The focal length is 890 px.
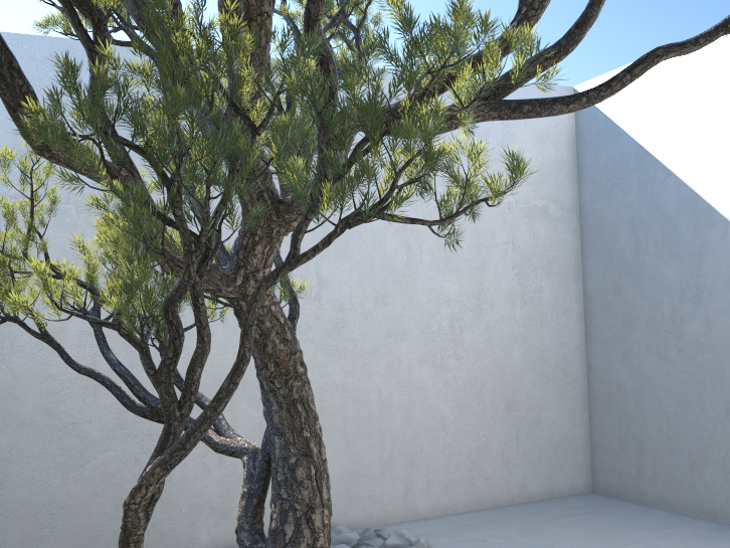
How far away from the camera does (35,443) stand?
4.51 metres

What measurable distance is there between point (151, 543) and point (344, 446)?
1197mm

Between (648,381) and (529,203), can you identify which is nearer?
(648,381)

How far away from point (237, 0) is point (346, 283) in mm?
3589

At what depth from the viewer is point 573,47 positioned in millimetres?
1545

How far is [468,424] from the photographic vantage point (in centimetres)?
555

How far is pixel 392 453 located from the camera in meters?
5.32

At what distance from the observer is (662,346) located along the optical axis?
5303mm

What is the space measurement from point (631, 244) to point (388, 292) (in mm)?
1570

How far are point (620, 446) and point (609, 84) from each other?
455 centimetres

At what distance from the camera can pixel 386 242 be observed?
540 centimetres

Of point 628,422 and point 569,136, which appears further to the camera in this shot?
point 569,136

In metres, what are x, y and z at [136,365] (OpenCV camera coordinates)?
(-1.21, 0.49, 4.74)

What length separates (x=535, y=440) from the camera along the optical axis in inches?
226

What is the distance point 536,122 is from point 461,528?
2.68 meters

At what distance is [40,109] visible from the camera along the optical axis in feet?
4.50

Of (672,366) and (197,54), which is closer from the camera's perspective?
(197,54)

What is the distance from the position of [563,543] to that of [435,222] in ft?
12.3

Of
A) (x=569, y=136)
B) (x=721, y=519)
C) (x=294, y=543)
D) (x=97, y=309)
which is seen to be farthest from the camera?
(x=569, y=136)

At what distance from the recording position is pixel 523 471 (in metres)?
5.69

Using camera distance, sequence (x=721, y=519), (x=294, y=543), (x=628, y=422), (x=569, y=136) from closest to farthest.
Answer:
(x=294, y=543) → (x=721, y=519) → (x=628, y=422) → (x=569, y=136)

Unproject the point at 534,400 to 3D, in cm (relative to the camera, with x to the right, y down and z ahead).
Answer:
(111, 83, 577)

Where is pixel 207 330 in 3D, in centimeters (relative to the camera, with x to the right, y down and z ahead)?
(-27, 10, 151)
